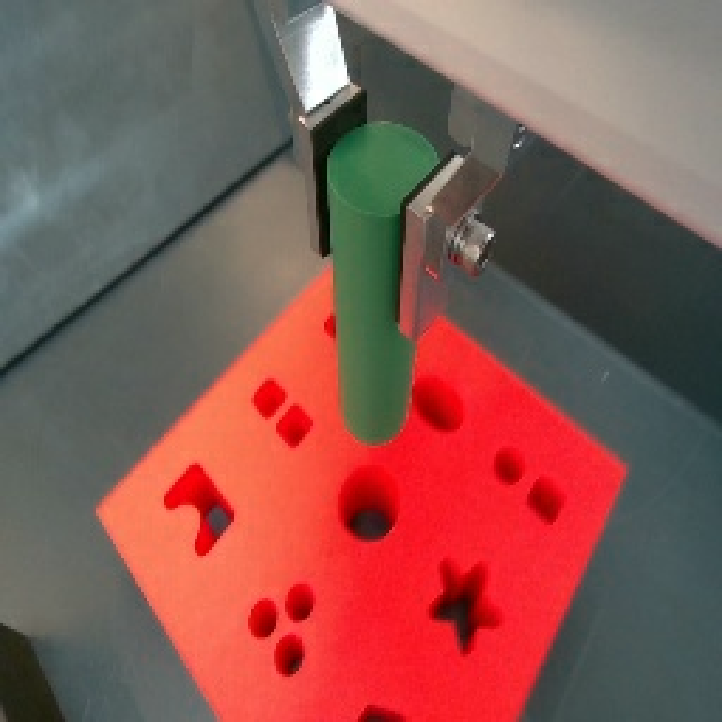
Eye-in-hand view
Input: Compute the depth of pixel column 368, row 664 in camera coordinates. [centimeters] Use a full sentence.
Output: Pixel column 368, row 664 has a depth from the camera of 21.9 centimeters.
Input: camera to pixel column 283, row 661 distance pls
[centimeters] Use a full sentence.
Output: The distance between the lens and pixel column 283, row 661 is 23.1 centimeters.
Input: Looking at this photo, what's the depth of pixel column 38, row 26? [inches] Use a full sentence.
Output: The camera sees pixel column 38, row 26 at a depth of 14.8 inches.
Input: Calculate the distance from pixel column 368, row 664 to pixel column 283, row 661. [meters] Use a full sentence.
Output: The distance separating pixel column 368, row 664 and pixel column 283, row 661 is roughly 0.046 meters.
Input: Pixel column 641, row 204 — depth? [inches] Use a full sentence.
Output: Pixel column 641, row 204 appears at a camera distance of 11.6 inches.
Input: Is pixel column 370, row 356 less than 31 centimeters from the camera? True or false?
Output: true
